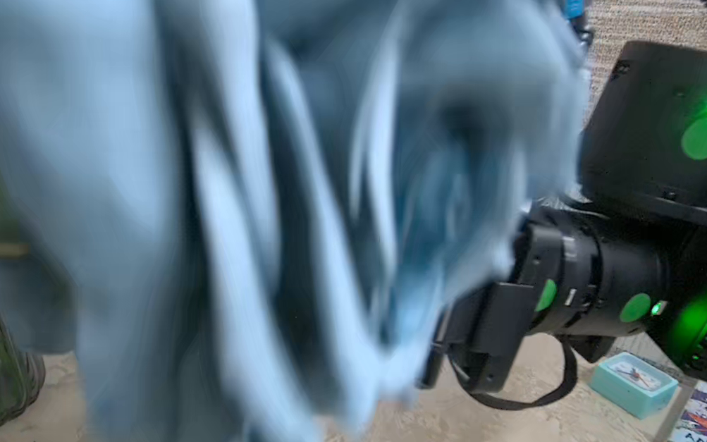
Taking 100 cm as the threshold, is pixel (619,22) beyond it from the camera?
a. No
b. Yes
a
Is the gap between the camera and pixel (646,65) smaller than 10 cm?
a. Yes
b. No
b
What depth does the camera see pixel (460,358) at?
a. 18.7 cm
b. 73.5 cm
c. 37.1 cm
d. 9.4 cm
a
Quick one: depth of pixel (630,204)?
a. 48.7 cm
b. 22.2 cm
b
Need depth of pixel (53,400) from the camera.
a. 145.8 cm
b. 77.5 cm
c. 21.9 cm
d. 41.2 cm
d
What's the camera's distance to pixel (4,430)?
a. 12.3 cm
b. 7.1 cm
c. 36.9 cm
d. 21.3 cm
c
